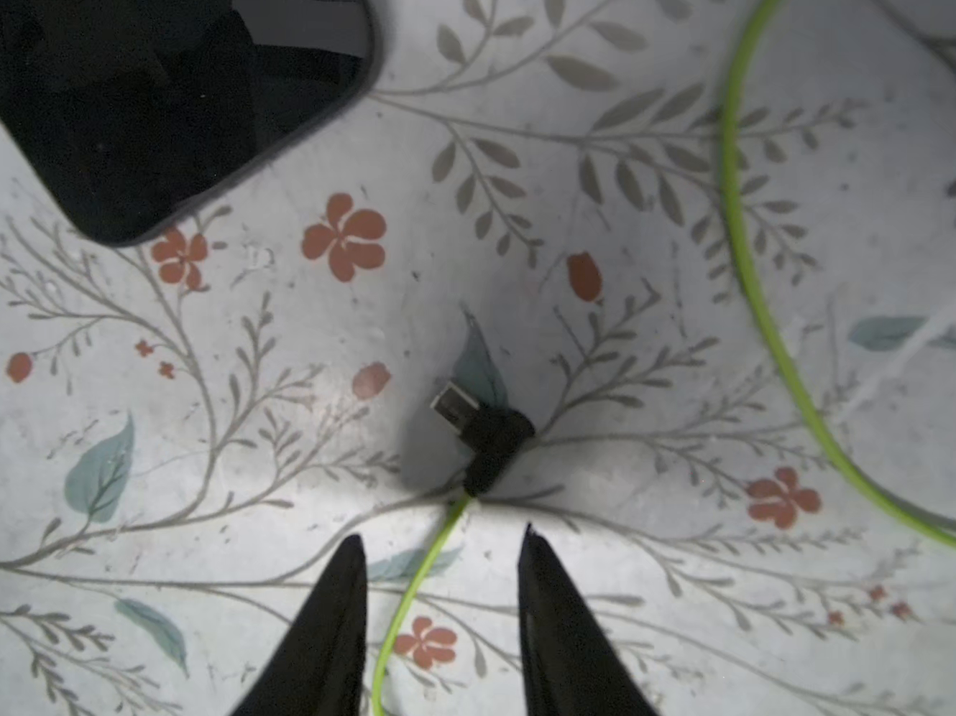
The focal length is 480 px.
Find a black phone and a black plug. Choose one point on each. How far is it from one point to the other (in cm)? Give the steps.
Black phone: pixel (146, 6), depth ≈ 8.4 cm
Black plug: pixel (496, 429), depth ≈ 10.2 cm
Offset across the image ≈ 9.6 cm
Depth offset = 10.2 - 8.4 = 1.8 cm
Total distance = √(offset across the image² + depth offset²) = √(9.6² + 1.8²) = 9.8 cm
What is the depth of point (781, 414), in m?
0.097
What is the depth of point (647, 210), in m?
0.091
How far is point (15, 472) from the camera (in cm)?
11.8
